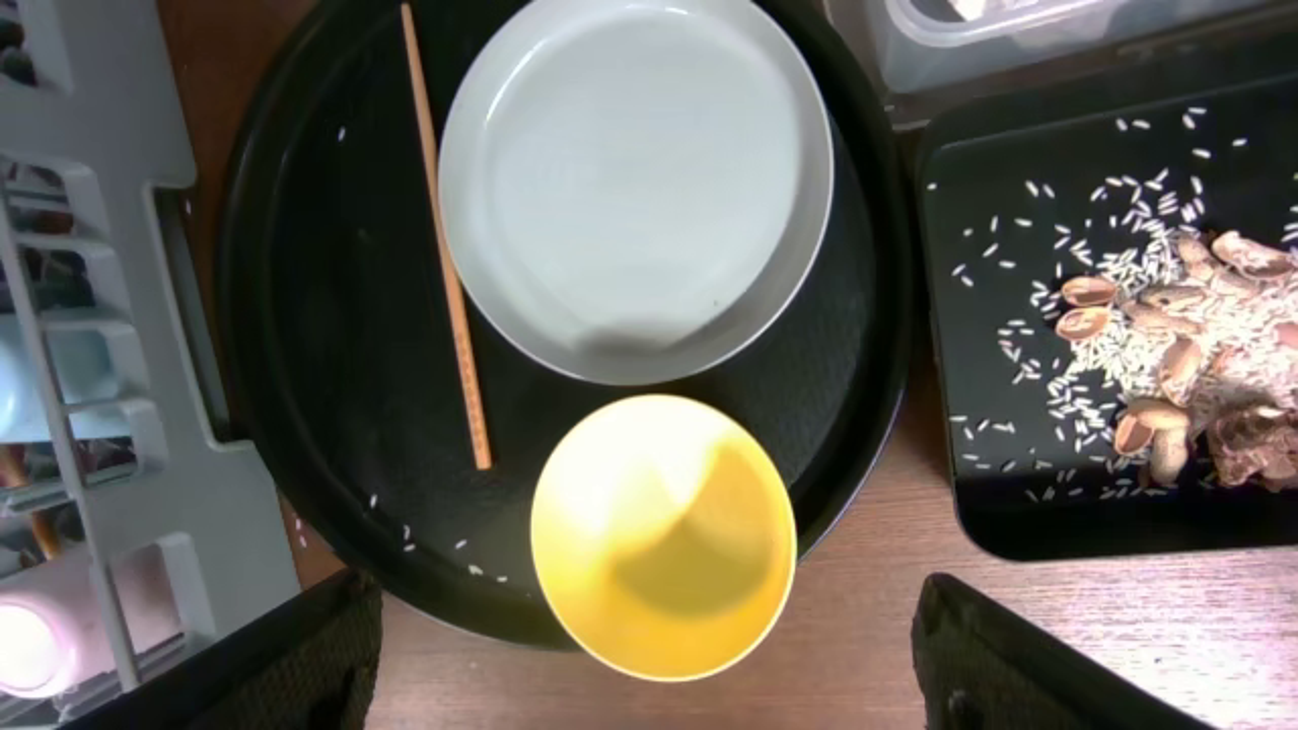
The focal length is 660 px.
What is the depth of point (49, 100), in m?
0.309
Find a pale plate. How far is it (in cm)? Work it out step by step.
Location: (637, 149)
Edge pixels: (441, 192), (830, 192)
Apparent span = 830 - 441 = 389 px
Real span ≈ 18.7 cm
Distance = focal length * real span / apparent span = 660 * 18.7 / 389 = 31.7 cm
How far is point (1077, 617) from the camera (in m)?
0.300
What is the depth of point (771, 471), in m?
0.280
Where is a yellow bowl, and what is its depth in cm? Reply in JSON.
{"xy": [664, 536], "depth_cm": 32.3}
